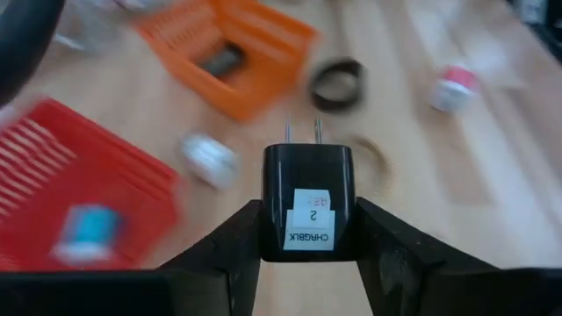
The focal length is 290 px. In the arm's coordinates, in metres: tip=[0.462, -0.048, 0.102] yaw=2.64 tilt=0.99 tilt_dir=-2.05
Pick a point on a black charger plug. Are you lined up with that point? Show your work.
Black charger plug: at (309, 197)
Going straight down, the gripper lands at: (309, 210)
Offset right in the picture ~ -0.001 m
Offset up in the picture ~ -0.005 m, ignoring height (the point only appears above the landing spot because of the viewpoint)
Picture right, in the arm's axes = (cos(yaw), sin(yaw)) = (cos(2.64), sin(2.64)) = (-0.877, 0.481)
Picture up, in the arm's axes = (-sin(yaw), cos(yaw)) = (-0.481, -0.877)
Move = offset right * picture right + offset up * picture up = -0.001 * (-0.877, 0.481) + (-0.005) * (-0.481, -0.877) = (0.003, 0.004) m
New position = tip + move = (0.462, -0.048) + (0.003, 0.004) = (0.465, -0.044) m
Length of the move = sqrt(0.003**2 + 0.004**2) = 0.005 m
Lined up (within 0.02 m)? 0.005 < 0.02, so yes
